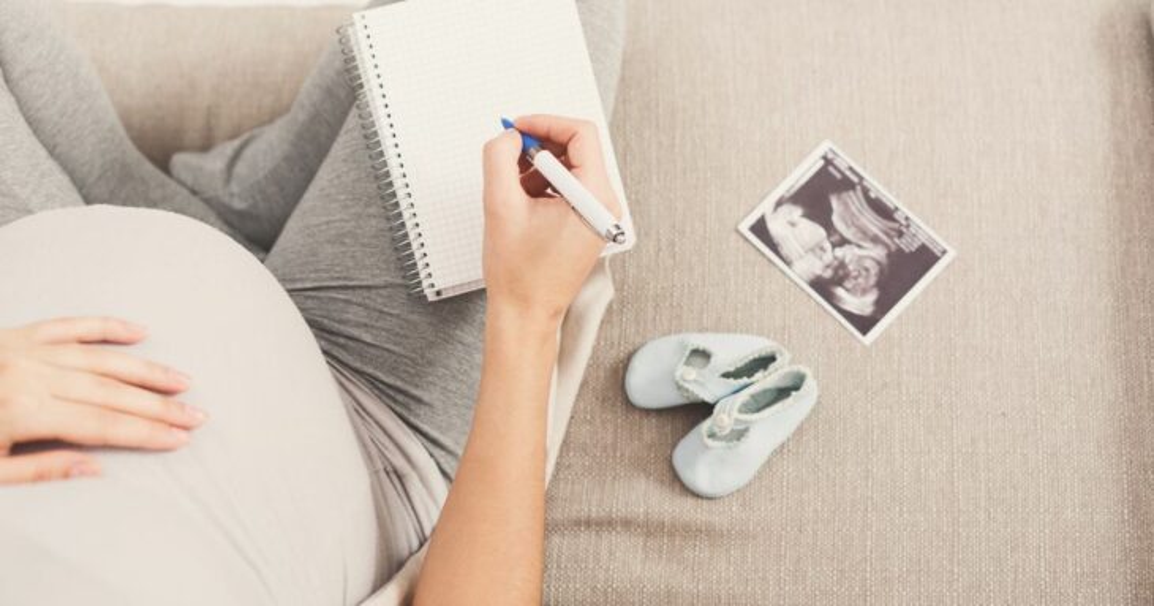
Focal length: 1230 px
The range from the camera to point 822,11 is 1011 millimetres.
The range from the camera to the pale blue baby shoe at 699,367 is 924 millimetres.
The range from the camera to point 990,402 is 909 millimetres.
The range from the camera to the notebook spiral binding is 821 millimetres.
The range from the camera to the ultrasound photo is 965 millimetres.
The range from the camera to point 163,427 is 643 millimetres.
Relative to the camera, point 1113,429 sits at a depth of 905 millimetres.
